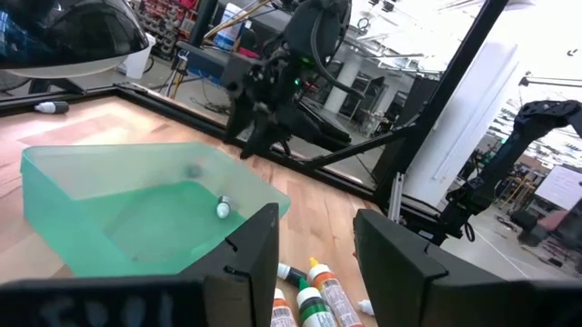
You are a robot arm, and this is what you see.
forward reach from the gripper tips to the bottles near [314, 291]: 15.2 cm
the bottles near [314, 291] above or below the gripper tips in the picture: Below
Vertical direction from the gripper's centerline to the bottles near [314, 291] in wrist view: Down
